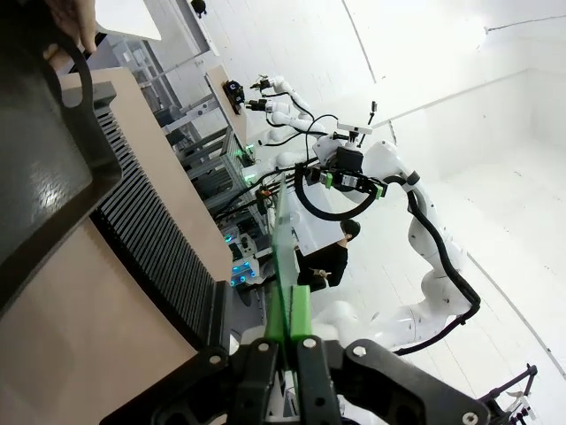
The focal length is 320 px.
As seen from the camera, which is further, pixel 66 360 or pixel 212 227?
pixel 212 227

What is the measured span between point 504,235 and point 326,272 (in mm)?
2334

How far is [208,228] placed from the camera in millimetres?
792

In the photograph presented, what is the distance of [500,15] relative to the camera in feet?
10.71

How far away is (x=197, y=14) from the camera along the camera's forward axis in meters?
2.63

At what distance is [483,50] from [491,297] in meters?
3.48

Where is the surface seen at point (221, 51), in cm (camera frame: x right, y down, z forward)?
(-77.9, -207.9, 362.6)

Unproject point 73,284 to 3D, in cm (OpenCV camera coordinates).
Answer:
(-23.5, 7.6, 30.1)

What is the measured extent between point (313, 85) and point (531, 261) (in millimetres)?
3467

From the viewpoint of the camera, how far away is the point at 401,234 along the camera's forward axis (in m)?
4.33

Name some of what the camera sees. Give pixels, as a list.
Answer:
- PCB (283, 249)

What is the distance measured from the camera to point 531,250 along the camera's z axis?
2946 mm

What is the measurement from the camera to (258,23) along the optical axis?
3.48m

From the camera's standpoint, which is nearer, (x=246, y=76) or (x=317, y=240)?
(x=317, y=240)

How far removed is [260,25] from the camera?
11.459 ft

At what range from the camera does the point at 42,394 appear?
0.638 ft

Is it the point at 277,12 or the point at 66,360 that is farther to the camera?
the point at 277,12

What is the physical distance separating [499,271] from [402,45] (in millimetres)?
3098
